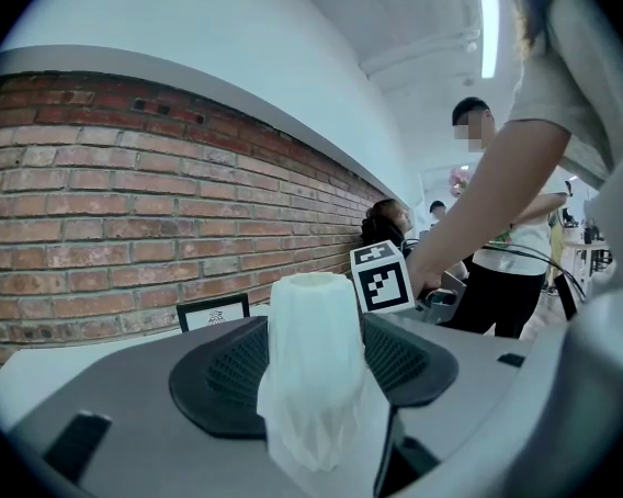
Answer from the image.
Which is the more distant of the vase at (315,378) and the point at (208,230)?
the point at (208,230)

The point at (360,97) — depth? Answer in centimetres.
100.4cm

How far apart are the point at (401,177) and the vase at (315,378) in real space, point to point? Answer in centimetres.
245.2cm

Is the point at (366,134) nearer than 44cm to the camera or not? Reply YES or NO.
NO

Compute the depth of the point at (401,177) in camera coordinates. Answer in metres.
1.933m

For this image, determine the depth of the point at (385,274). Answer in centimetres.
18.5cm

